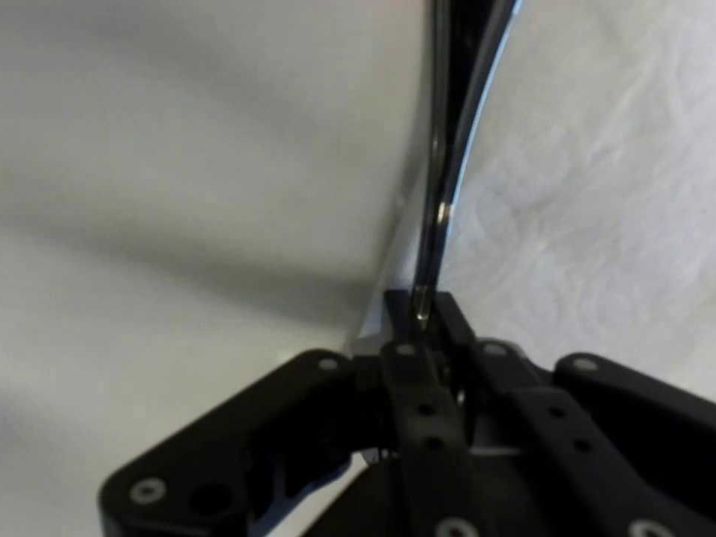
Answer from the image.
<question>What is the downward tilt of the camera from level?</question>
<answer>51°</answer>
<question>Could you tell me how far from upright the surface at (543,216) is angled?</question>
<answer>89°</answer>
